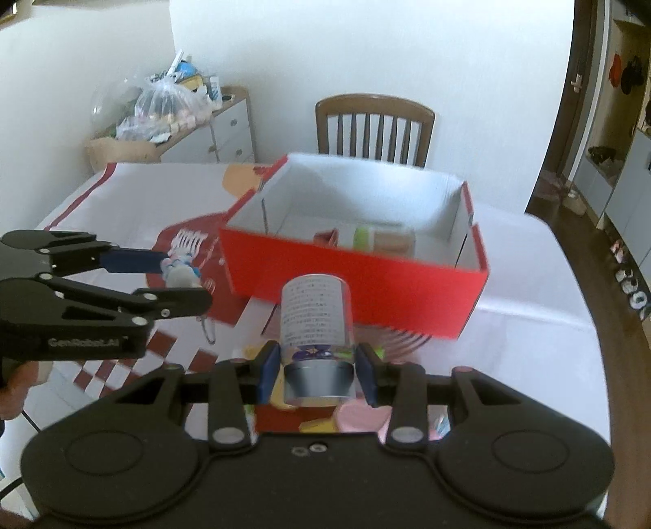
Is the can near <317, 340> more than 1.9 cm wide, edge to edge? Yep
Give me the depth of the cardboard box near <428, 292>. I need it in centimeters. 27.7 cm
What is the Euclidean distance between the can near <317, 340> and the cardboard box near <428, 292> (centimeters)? 17.9 cm
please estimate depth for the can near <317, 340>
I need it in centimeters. 13.3 cm
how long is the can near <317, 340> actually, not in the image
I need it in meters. 0.063 m
